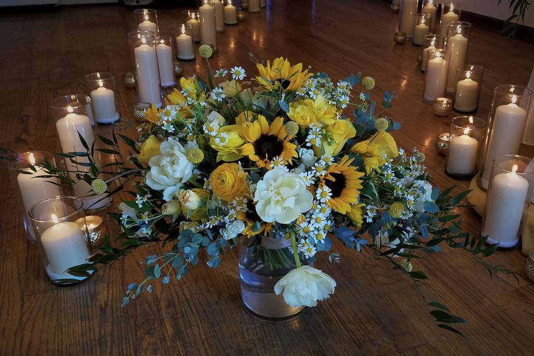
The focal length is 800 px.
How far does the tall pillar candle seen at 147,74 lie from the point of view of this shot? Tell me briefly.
Somewhere near 66 in.

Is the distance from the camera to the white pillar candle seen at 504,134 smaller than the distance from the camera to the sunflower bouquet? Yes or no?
No.

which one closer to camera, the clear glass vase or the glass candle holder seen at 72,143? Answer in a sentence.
It looks like the clear glass vase is nearer.

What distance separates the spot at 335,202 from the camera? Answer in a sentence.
It's about 35 in away.

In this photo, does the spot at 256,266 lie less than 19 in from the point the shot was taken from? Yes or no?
No.

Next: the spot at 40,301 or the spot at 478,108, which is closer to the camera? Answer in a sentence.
Pretty sure it's the spot at 40,301.

